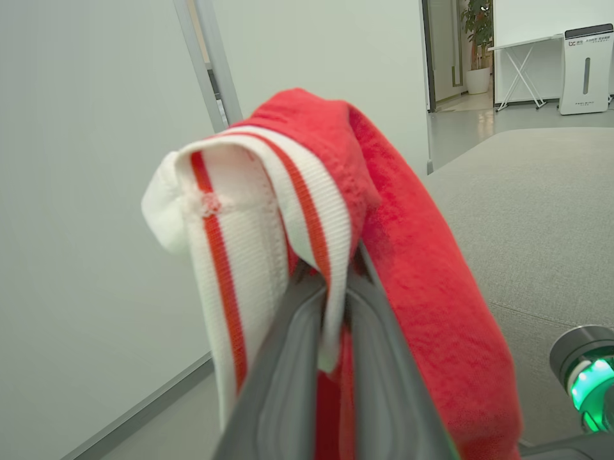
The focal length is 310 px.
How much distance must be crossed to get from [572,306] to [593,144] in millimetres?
743

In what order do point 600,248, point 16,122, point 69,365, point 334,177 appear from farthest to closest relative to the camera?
point 69,365
point 16,122
point 600,248
point 334,177

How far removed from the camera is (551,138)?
0.936 m

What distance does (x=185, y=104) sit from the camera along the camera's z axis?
27.43 inches

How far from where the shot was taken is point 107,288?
25.82 inches

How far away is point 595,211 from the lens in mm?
519

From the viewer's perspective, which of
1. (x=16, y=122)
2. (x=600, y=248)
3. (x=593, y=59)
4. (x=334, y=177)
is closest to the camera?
(x=334, y=177)

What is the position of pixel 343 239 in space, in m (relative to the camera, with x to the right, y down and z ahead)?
(0.010, 0.003, 0.082)

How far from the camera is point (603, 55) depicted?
91.29 inches

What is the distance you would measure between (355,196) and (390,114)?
122.0 cm

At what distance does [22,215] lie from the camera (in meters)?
0.547

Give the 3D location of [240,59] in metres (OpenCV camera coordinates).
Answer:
(-0.162, -0.418, 0.756)

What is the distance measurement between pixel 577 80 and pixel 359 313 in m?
3.638

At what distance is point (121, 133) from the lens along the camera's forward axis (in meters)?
0.627

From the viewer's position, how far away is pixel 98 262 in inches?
25.10

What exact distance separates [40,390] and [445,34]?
498.4cm

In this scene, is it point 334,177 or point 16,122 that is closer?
point 334,177

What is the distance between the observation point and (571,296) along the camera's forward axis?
1.263 ft

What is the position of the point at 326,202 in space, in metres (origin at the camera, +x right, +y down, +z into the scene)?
(0.005, -0.007, 0.080)

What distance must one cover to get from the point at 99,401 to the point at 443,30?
4.896 meters

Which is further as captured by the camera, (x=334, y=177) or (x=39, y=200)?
(x=39, y=200)

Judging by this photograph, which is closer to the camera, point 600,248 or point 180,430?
point 600,248

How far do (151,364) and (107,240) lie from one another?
1.018 feet
